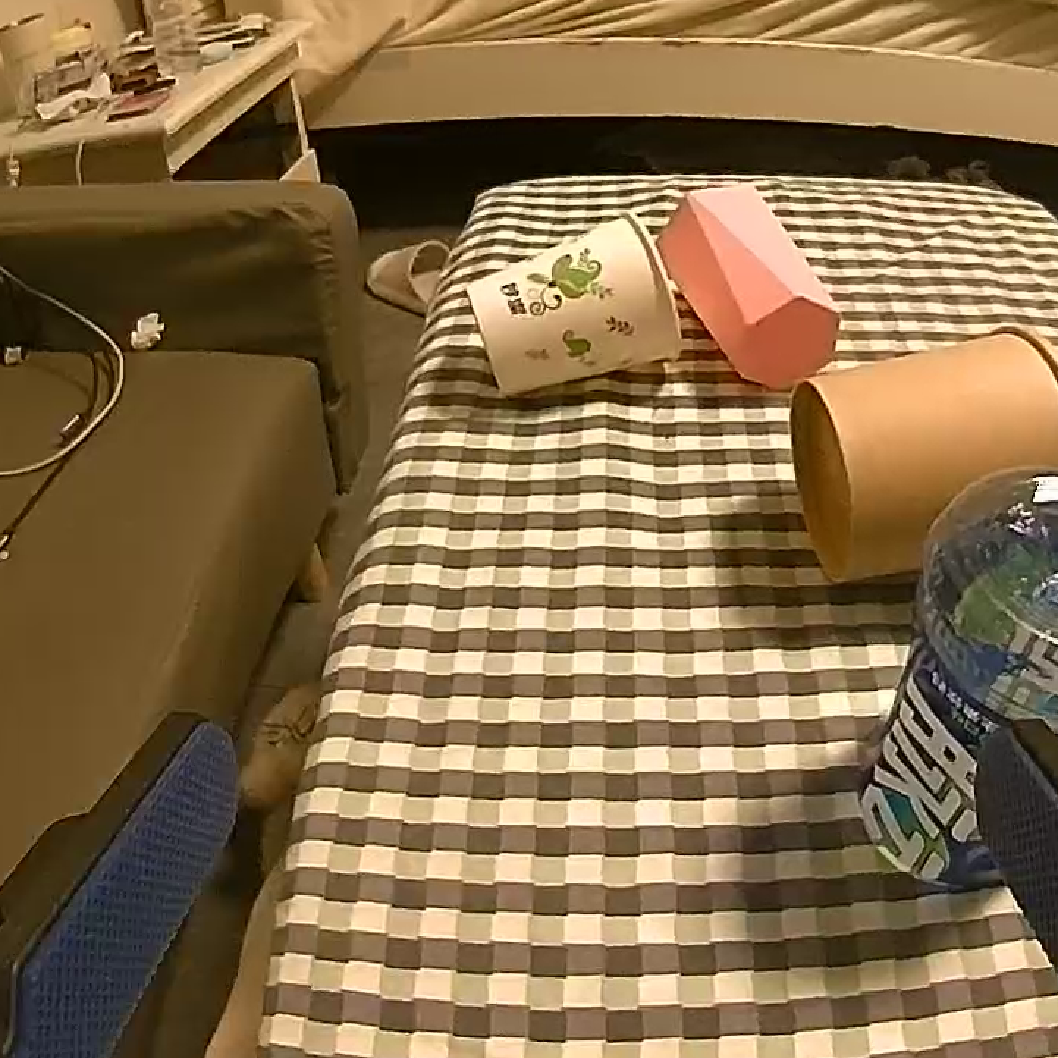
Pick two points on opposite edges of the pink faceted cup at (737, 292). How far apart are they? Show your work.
True size ≈ 5.6 cm
Edge pixels: (700, 319), (800, 249)
Size in pixels = √((800 − 700)² + (319 − 249)²) = 122 px
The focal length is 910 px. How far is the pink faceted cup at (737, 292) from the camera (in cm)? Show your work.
Distance = focal length × true size ÷ size in pixels = 910 × 5.6 ÷ 122 = 41.8 cm
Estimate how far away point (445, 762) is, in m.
0.267
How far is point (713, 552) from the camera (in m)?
0.331
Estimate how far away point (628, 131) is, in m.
1.644
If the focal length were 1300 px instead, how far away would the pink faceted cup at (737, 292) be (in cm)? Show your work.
Distance = focal length × true size ÷ size in pixels = 1300 × 5.6 ÷ 122 = 59.7 cm
